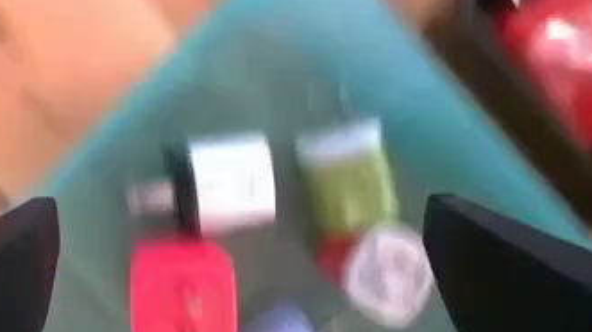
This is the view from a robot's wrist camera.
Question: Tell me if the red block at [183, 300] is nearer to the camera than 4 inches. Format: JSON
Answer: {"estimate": false}

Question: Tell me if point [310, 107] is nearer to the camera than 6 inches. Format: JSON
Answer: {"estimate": false}

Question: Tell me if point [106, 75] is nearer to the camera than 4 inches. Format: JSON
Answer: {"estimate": false}

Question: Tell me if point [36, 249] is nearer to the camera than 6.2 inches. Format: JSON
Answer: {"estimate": true}

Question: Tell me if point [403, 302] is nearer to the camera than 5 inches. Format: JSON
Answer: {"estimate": false}

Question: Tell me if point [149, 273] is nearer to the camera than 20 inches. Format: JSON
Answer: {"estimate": true}

